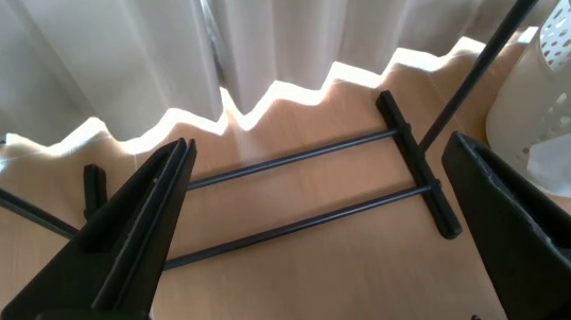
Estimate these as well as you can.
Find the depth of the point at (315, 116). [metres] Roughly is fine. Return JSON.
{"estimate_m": 0.93}
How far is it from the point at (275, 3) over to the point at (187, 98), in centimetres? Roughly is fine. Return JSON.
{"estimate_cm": 30}
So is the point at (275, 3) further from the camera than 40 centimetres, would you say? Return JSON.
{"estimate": true}
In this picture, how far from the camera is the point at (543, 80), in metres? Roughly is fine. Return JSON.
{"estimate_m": 0.64}
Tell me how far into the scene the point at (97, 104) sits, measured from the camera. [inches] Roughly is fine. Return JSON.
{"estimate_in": 28}
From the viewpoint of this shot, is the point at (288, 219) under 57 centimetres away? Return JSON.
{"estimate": false}
